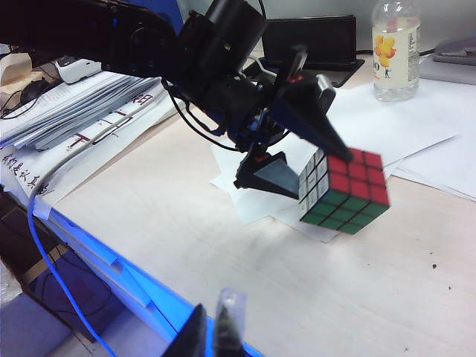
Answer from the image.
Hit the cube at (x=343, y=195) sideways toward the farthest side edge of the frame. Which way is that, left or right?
left
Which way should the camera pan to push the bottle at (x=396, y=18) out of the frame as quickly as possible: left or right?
left
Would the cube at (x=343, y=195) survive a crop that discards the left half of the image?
yes
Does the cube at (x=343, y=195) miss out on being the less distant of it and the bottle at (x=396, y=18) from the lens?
no
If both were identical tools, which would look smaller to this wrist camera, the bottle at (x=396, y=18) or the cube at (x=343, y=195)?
the bottle
